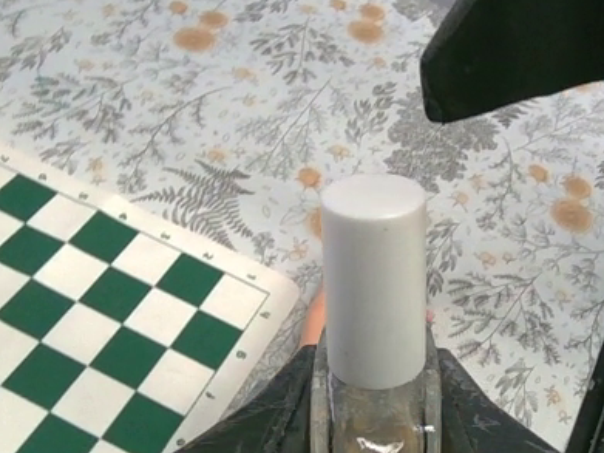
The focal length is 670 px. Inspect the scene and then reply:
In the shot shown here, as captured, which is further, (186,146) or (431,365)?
(186,146)

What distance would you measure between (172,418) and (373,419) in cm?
35.3

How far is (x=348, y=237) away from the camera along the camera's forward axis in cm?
9.1

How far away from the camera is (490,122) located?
0.66 metres

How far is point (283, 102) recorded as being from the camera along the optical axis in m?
0.64

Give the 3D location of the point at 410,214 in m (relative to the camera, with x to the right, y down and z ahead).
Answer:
(0.015, -0.002, 0.090)

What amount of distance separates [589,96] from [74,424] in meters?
0.60

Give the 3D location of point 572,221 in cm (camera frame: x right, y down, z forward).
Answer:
(24.7, -0.5, 58.2)

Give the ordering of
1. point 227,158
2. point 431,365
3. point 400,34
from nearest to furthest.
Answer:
1. point 431,365
2. point 227,158
3. point 400,34

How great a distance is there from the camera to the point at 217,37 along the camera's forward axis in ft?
2.28

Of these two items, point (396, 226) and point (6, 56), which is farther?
point (6, 56)

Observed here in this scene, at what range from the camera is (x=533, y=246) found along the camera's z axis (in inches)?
21.93

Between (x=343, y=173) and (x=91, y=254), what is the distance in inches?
8.58

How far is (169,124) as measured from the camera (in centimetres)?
60.8

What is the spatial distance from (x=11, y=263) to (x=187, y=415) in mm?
174

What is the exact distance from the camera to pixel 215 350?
0.47 m

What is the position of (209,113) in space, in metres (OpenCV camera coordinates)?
(-0.081, -0.100, 0.622)

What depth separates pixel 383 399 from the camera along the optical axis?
102mm

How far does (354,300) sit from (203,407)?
0.36 meters

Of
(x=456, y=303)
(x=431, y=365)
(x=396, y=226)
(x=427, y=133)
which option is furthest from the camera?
(x=427, y=133)

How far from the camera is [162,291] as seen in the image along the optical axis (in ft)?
1.61

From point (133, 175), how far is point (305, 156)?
0.474 feet
